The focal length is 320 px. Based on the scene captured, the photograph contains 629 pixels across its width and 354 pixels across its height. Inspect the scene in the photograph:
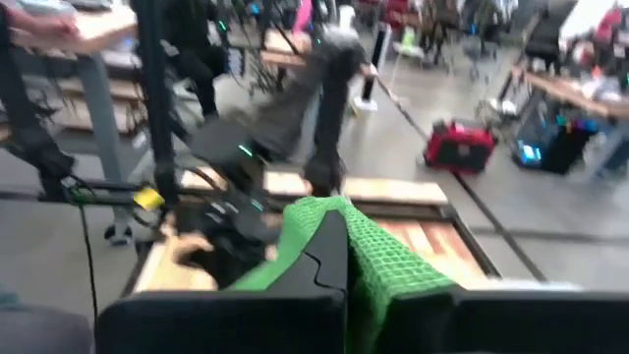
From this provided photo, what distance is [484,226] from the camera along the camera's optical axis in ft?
7.411

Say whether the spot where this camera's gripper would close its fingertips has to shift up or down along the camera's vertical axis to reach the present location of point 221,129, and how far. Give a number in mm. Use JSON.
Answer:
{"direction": "up", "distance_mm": 72}

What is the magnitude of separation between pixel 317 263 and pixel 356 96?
4.279m

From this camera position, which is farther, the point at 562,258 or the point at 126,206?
the point at 562,258

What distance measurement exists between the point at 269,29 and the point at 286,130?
2.427 meters

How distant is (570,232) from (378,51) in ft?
8.043

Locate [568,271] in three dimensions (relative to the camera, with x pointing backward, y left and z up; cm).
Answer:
(-198.9, -160.6, -60.6)

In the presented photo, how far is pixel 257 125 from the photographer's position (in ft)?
1.435

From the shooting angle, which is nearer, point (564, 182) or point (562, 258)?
point (562, 258)

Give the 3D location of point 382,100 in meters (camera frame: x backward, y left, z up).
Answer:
(-4.273, -0.933, 0.998)

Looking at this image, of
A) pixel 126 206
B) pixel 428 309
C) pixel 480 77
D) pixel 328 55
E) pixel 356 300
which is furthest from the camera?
pixel 480 77

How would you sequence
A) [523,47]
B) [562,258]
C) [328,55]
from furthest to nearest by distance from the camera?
[523,47]
[562,258]
[328,55]

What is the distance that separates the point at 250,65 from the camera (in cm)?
221.9

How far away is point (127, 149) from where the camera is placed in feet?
5.430

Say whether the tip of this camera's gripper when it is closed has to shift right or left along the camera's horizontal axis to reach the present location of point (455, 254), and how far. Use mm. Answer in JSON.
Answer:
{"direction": "right", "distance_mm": 331}

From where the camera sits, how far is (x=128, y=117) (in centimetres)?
169.5

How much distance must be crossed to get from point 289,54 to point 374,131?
59.97 inches

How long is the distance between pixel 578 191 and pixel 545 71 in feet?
4.396

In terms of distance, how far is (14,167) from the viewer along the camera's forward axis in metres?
2.037

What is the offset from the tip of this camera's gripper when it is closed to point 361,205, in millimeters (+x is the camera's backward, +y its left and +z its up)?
(-753, -119, -61)

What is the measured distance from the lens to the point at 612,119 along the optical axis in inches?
111.71

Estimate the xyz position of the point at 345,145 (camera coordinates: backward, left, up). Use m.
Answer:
(-3.030, -0.307, 0.287)

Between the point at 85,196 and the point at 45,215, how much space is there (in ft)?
4.572

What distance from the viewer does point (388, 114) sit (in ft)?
12.693

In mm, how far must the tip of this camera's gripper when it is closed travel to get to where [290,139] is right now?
345

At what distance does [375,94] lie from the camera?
444.3cm
